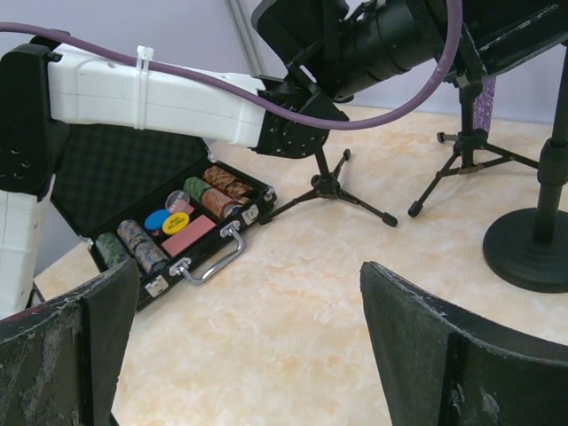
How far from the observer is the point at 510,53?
0.279 meters

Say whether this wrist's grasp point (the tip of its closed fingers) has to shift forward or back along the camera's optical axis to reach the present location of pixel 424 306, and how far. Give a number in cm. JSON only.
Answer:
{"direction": "back", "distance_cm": 4.9}

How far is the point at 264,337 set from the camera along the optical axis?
1.521 feet

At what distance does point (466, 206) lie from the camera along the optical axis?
0.529 m

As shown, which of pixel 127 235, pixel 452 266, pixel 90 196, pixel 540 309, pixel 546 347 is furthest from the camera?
pixel 90 196

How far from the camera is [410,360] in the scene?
103 mm

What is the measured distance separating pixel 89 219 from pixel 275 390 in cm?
48.4

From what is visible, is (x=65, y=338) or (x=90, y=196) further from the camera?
(x=90, y=196)

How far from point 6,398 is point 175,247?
1.839 feet

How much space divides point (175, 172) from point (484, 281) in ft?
1.866

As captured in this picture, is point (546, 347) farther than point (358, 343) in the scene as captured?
No

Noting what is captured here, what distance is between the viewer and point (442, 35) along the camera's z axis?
280 mm

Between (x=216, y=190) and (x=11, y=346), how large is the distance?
60.8cm

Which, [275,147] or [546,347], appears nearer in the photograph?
[546,347]

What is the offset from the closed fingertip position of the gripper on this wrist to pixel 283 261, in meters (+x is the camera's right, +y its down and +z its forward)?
(0.012, 0.048, 0.404)

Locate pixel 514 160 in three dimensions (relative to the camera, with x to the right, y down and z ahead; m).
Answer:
(0.305, -0.070, 0.526)

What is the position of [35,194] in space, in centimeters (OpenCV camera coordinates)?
(-22.2, -1.6, 32.7)

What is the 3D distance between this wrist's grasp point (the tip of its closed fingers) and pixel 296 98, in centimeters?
23.0

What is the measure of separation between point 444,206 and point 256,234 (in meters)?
0.279

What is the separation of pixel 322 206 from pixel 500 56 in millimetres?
364

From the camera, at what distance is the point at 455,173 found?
1.841 feet

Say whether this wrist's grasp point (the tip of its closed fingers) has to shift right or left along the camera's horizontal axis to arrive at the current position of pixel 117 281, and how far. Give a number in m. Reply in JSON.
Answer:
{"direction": "left", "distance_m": 0.040}

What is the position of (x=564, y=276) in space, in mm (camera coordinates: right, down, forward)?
(283, 64, 403)

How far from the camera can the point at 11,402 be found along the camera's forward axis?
6.7cm

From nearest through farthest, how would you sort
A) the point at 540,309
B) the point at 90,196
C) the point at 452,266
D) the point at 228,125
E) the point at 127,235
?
the point at 228,125 < the point at 540,309 < the point at 452,266 < the point at 127,235 < the point at 90,196

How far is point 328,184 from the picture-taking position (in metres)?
0.594

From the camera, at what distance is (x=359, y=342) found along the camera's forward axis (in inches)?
16.67
